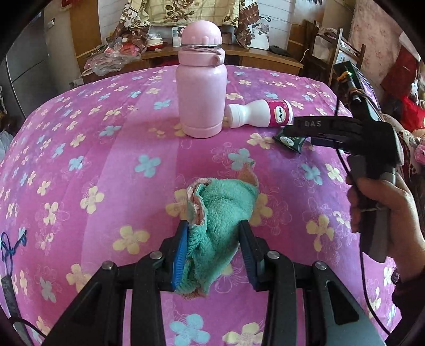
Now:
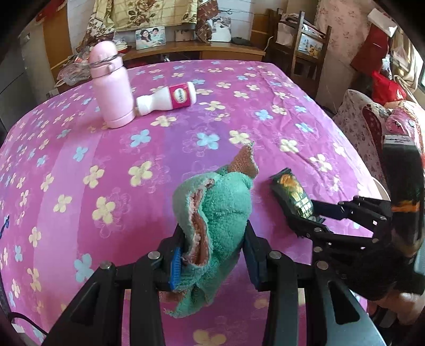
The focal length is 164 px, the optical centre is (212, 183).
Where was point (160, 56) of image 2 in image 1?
hidden
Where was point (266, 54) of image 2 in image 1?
[303, 67]
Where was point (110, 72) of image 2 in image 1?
[213, 65]
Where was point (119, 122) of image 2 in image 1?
[206, 131]
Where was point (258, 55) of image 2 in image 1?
[296, 67]
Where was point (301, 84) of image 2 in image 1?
hidden
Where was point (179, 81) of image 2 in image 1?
[250, 90]
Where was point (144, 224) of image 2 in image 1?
hidden
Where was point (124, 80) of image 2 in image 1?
[224, 80]
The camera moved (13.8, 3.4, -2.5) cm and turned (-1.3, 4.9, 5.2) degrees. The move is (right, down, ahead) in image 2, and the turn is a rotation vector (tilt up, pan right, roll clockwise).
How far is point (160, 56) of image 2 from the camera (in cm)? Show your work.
Same point in image 1: hidden, so can't triangulate
Depth by eye ≈ 101.5 cm
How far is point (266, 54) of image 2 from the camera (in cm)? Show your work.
Same point in image 1: (303, 67)
Lens distortion: too large to triangulate
Depth by eye ≈ 119.6 cm
